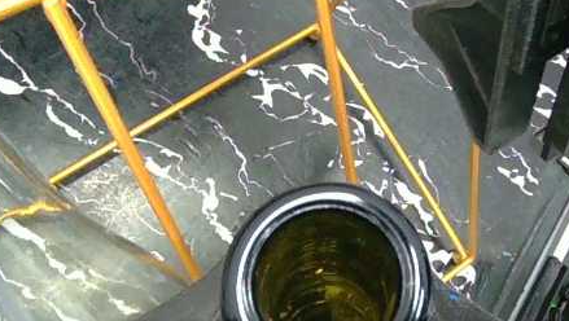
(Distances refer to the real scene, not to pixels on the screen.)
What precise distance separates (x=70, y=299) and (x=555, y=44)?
0.16 m

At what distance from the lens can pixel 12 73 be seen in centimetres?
34.8

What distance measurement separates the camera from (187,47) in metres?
0.38

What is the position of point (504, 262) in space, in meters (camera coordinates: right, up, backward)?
(0.168, -0.077, -0.409)

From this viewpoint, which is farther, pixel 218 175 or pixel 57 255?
pixel 218 175

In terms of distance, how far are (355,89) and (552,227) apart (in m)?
0.19

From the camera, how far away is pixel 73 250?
16.2 centimetres

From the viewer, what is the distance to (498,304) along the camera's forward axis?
1.320 feet

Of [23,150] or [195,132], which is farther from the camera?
[195,132]

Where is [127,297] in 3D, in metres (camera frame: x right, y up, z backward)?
(-0.047, -0.042, -0.174)

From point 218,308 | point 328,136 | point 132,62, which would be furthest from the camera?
point 328,136

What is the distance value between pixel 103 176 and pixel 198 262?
78 mm

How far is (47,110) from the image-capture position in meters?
0.35

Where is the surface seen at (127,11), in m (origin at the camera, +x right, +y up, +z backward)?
(-0.099, 0.095, -0.372)

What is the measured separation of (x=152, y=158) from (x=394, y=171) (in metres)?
0.17

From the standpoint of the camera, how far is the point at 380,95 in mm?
407

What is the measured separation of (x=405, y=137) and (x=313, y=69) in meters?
0.08

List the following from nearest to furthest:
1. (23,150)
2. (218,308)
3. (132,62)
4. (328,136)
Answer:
(218,308) → (23,150) → (132,62) → (328,136)

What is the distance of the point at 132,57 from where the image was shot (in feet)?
1.21

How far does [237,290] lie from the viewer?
0.296 ft

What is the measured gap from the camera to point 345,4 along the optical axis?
41.3 cm

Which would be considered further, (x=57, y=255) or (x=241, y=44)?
(x=241, y=44)
